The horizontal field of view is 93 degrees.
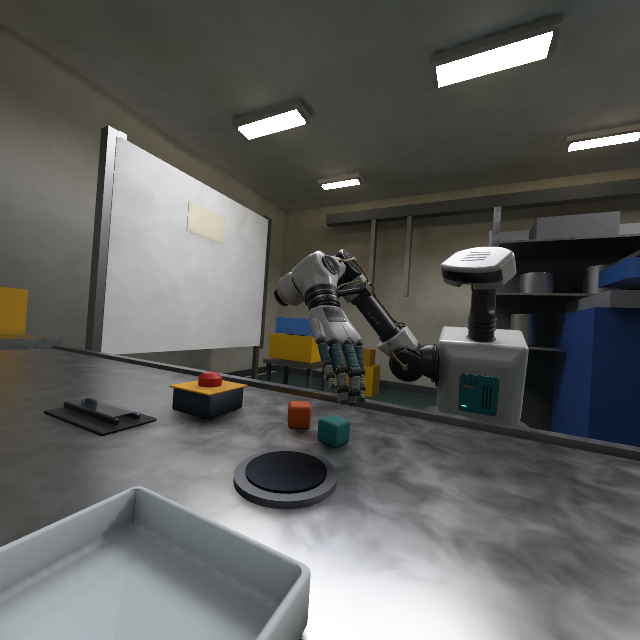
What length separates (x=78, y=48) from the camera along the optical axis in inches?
106.83

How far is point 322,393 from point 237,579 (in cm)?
54.6

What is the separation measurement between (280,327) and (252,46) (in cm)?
252.6

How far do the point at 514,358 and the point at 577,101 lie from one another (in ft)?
12.406

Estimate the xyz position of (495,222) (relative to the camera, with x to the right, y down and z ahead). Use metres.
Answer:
(1.702, -0.946, 2.912)

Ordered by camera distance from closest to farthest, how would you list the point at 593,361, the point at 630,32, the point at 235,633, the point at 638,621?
the point at 235,633 < the point at 638,621 < the point at 593,361 < the point at 630,32

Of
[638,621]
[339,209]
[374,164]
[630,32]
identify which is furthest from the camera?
[339,209]

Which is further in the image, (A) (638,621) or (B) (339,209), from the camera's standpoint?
(B) (339,209)

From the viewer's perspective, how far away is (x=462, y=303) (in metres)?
4.852

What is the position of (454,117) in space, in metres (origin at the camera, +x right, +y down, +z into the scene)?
(1.469, -2.211, 3.278)

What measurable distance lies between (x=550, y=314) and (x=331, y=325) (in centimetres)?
379.1

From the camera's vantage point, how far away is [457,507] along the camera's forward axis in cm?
32.5

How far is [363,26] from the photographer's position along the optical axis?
7.703ft

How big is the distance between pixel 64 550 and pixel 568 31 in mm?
3764

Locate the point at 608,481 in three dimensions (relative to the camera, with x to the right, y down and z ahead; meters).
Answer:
(0.393, 0.220, 0.409)

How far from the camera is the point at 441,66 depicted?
2550 millimetres

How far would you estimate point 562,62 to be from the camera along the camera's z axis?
100.16 inches

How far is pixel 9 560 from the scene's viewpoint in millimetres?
191

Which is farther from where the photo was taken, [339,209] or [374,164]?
[339,209]

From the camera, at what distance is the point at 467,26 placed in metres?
2.296

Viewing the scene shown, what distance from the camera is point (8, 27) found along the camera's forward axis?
2552mm

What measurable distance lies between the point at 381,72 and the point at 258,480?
11.514ft
